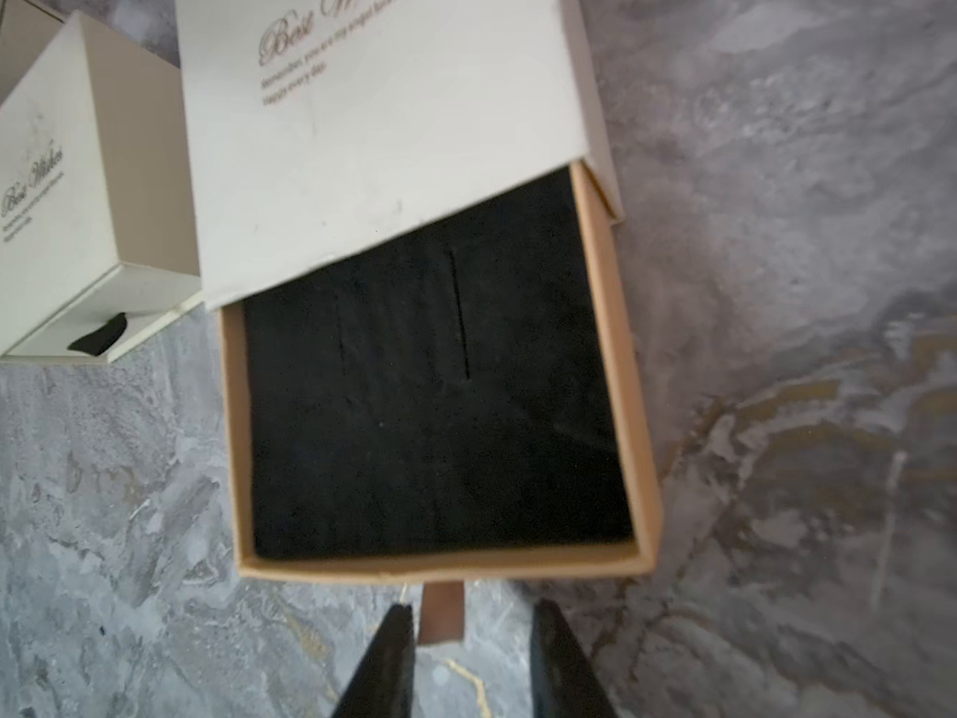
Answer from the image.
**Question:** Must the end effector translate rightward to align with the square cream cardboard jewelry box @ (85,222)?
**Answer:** no

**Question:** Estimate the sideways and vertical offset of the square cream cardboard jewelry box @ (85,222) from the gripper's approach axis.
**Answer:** 113 mm left, 60 mm up

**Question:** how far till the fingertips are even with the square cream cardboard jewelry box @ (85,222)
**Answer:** approx. 75 mm

